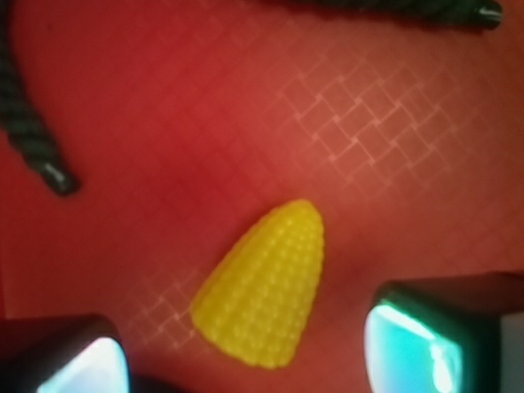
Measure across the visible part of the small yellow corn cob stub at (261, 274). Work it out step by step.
Actual size: about 2.6 cm
Edge pixels: (225, 256), (313, 300)
Apparent size = sqrt((313 - 225)^2 + (300 - 256)^2) = 98 px
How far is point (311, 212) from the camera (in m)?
0.085
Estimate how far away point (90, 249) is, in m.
0.110
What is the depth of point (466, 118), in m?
0.092
